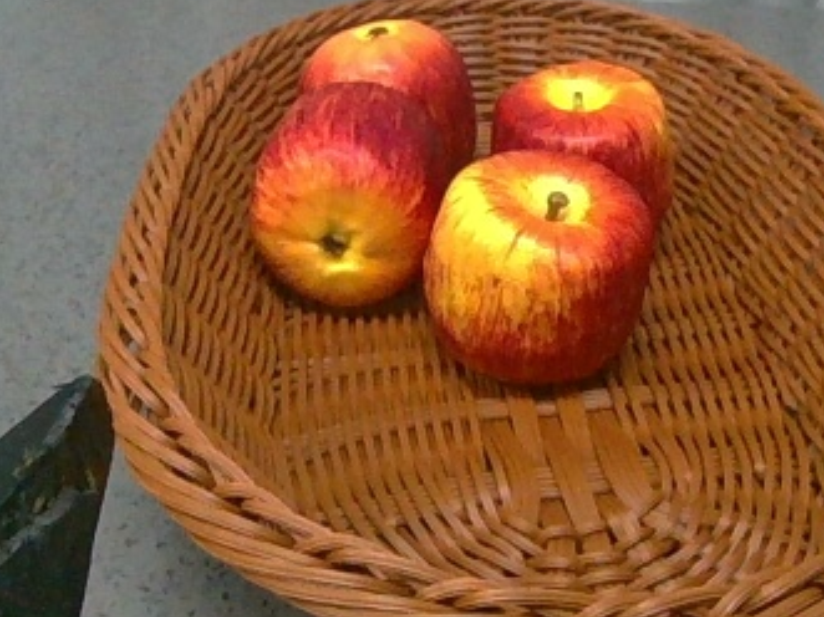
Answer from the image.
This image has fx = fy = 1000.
**Question:** What left-right shift would put the TCP in line with the apple basket at (374, 565)?
**Answer:** left: 1.8 cm

**Question:** After a 10 cm push forward along its pointing axis, is the end effector still shy of the apple basket at (374, 565)? (yes/no)
**Answer:** no

**Question:** In the end effector frame, what up/down move lines me up with the apple basket at (374, 565)?
**Answer:** down: 8.2 cm

